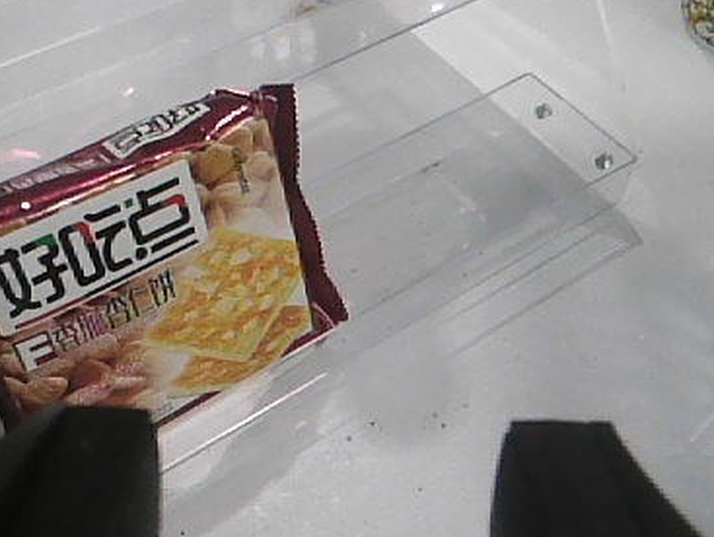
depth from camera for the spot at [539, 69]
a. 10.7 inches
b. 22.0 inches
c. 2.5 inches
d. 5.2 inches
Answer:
b
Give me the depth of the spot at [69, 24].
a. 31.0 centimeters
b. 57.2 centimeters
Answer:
b
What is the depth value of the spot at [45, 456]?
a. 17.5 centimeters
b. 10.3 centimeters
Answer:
b
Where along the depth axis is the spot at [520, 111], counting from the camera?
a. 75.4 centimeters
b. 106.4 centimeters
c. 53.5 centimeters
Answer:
c
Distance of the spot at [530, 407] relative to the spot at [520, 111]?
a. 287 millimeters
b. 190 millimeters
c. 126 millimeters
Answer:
b
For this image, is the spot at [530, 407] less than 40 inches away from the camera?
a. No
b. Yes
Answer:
b
